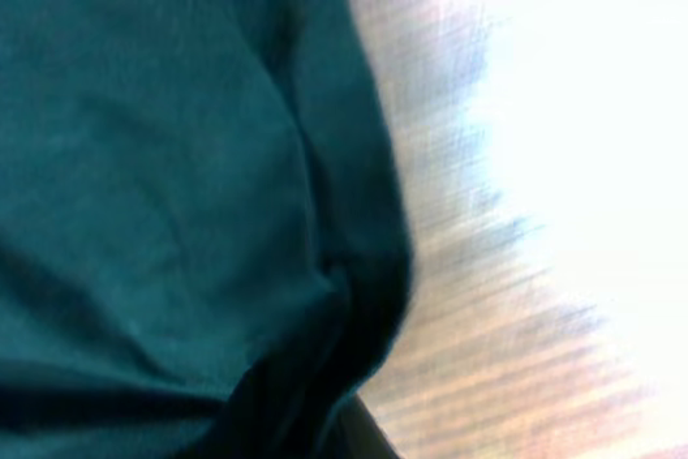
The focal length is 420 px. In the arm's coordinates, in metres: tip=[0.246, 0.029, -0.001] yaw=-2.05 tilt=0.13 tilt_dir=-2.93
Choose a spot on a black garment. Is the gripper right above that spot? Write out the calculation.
Black garment: pixel (150, 243)
Spot straight below the gripper: (298, 374)
Gap right in the image ≈ -0.030 m
Gap up in the image ≈ 0.033 m
Image right, in the arm's axes = (cos(yaw), sin(yaw)) = (cos(-2.05), sin(-2.05)) = (-0.461, -0.887)
Image up, in the arm's axes = (-sin(yaw), cos(yaw)) = (0.887, -0.461)
Move = gap right * image right + gap up * image up = -0.030 * (-0.461, -0.887) + 0.033 * (0.887, -0.461) = (0.043, 0.011) m
New position = tip + move = (0.246, 0.029) + (0.043, 0.011) = (0.289, 0.040) m
Distance to move = sqrt(0.043^2 + 0.011^2) = 0.044 m
Lined up (within 0.02 m)? 0.044 >= 0.02, so no
